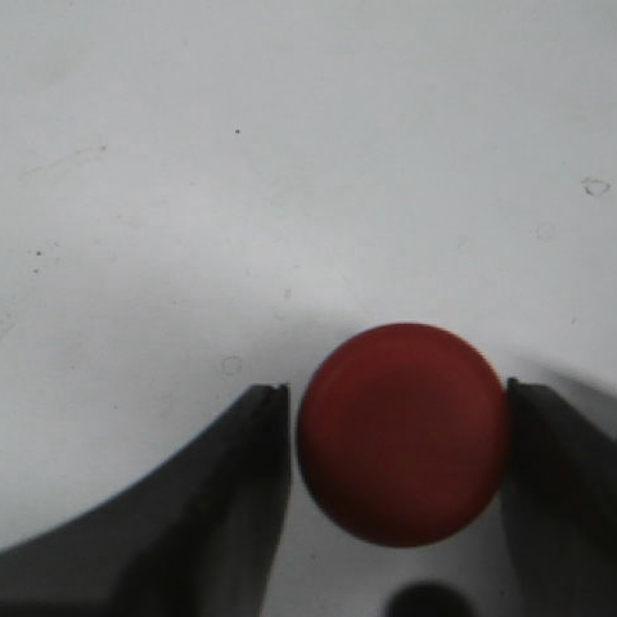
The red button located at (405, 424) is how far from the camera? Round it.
The red button located at (405, 424) sits about 11 cm away.

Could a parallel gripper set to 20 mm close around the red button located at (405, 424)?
No

